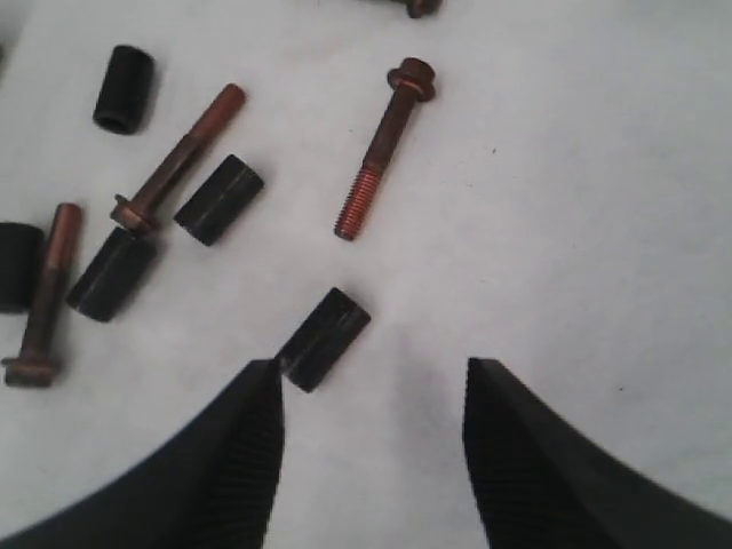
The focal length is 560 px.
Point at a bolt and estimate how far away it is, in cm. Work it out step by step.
Location: (410, 80)
Endpoints: (361, 229), (419, 59)
Span in the image = sqrt((419 - 361)^2 + (229 - 59)^2) = 180 px
Physical span: about 7.1 cm
Distance from the camera = focal length * physical span / span in the image = 560 * 7.1 / 180 = 22.1 cm
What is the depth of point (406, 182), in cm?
22.1
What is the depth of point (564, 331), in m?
0.194
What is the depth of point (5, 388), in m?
0.220
